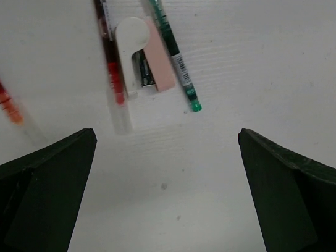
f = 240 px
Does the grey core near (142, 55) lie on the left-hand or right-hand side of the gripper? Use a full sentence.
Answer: In the photo, the grey core near (142, 55) is found to the left of the gripper.
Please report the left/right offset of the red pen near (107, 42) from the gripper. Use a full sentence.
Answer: Centering the tool tip on the red pen near (107, 42) calls for a sideways translation of 51 mm to the left.
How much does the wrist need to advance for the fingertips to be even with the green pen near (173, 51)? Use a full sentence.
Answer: Looking down the gripper's axis, the fingertips are behind the green pen near (173, 51) by 89 mm.
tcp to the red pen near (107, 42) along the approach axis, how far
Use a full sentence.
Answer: The red pen near (107, 42) lies ahead of the gripper tips, along the gripper axis, by 85 mm.
